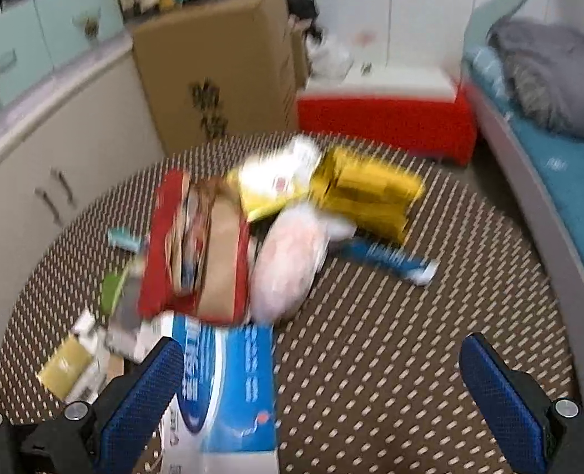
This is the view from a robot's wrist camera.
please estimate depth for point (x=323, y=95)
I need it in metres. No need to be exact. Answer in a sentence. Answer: The camera sees point (x=323, y=95) at a depth of 1.31 metres.
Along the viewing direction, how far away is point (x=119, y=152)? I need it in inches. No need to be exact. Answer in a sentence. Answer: Relative to the camera, point (x=119, y=152) sits at a depth of 37 inches.
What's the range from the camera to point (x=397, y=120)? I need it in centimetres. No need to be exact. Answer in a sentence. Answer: In camera coordinates, point (x=397, y=120) has a depth of 132 centimetres.
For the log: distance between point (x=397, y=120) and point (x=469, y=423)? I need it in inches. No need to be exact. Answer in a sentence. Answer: The 3D distance between point (x=397, y=120) and point (x=469, y=423) comes to 52 inches.
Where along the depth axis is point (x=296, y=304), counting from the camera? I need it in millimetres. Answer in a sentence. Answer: The camera is separated from point (x=296, y=304) by 242 millimetres.
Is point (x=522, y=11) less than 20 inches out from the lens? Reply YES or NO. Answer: NO
